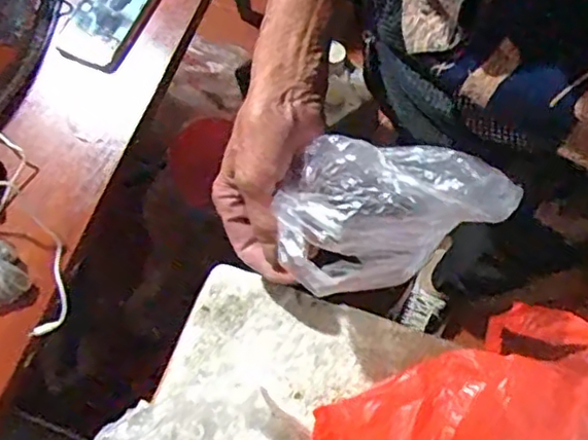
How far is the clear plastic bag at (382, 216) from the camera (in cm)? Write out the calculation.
Edge pixels: (276, 221), (522, 194)
Physical size ≈ 15.8 cm
Size in the image = sqrt((522 - 276)^2 + (221 - 194)^2) = 247 px
Focal length ≈ 650 px
Depth = focal length * physical size / size in the image = 650 * 15.8 / 247 = 41.6 cm
